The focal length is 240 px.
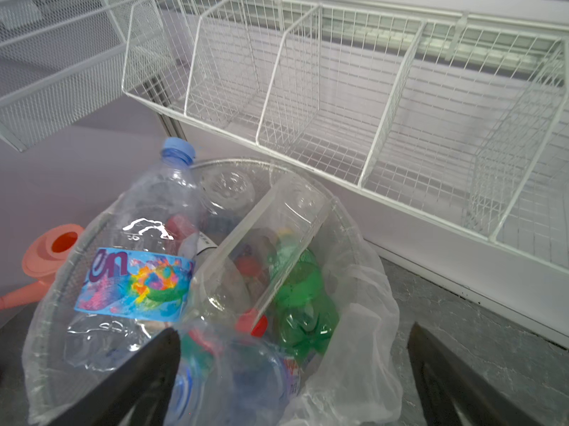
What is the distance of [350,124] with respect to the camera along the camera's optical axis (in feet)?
1.19

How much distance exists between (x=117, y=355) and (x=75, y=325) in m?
0.05

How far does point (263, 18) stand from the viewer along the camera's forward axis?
0.32 metres

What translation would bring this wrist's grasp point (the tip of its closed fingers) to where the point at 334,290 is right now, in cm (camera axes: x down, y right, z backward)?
(2.0, 4.5, -12.9)

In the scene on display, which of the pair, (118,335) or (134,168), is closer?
(118,335)

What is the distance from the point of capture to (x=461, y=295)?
456 mm

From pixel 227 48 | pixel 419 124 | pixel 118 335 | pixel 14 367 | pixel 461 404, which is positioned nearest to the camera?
pixel 461 404

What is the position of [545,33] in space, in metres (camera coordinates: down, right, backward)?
(-0.143, 0.221, -0.189)

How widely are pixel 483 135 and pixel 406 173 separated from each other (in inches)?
4.45

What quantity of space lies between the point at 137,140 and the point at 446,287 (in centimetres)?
76.6

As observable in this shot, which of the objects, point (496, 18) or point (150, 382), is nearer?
point (150, 382)

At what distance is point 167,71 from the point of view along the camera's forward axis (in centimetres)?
43.7

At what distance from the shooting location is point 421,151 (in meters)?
0.33

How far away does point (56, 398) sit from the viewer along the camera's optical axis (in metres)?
0.17

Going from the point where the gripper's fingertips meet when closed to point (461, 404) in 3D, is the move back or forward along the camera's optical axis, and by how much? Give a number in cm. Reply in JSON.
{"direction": "back", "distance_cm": 3.1}

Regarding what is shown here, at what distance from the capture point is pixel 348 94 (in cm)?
33.2

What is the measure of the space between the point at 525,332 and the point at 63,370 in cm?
63.4

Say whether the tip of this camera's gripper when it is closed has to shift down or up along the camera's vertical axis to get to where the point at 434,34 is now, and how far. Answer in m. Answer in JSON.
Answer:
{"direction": "up", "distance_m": 0.216}

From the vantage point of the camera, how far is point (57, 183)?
506 millimetres

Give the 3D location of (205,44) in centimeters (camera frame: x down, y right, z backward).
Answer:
(-27.5, -13.6, -41.2)

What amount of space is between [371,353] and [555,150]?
0.967 feet

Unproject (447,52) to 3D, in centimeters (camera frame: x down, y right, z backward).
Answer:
(-15.5, 16.7, -23.4)

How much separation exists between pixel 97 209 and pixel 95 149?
0.14m

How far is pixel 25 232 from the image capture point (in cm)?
49.5

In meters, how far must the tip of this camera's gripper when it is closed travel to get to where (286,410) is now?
0.09

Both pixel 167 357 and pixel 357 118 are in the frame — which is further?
pixel 357 118

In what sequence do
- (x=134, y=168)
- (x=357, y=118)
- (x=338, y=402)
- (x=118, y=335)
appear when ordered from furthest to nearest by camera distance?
(x=134, y=168)
(x=357, y=118)
(x=118, y=335)
(x=338, y=402)
